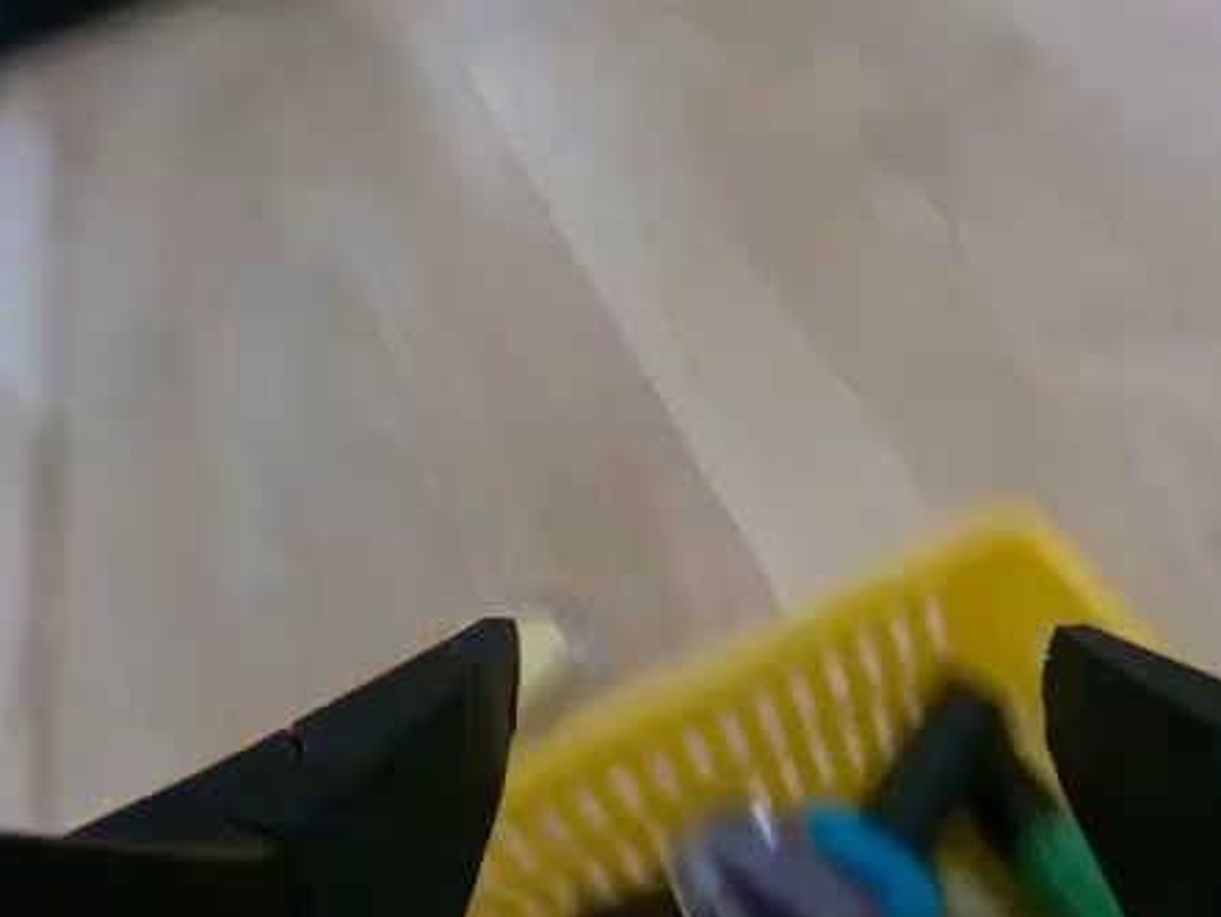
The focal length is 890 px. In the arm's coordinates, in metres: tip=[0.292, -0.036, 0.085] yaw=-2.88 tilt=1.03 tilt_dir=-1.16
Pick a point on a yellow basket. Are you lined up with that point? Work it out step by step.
Yellow basket: pixel (738, 702)
Going straight down, the gripper lands at: (825, 801)
Gap right in the picture ≈ -0.012 m
Gap up in the picture ≈ 0.013 m
Picture right, in the arm's axes = (cos(yaw), sin(yaw)) = (cos(-2.88), sin(-2.88)) = (-0.966, -0.259)
Picture up, in the arm's axes = (-sin(yaw), cos(yaw)) = (0.259, -0.966)
Move = gap right × picture right + gap up × picture up = -0.012 × (-0.966, -0.259) + 0.013 × (0.259, -0.966) = (0.015, -0.009) m
Goal = tip + move = (0.292, -0.036) + (0.015, -0.009) = (0.307, -0.045) m
Distance to move = √(0.015² + (-0.009)²) = 0.017 m
Lined up (within 0.02 m)? 0.017 < 0.02, so yes
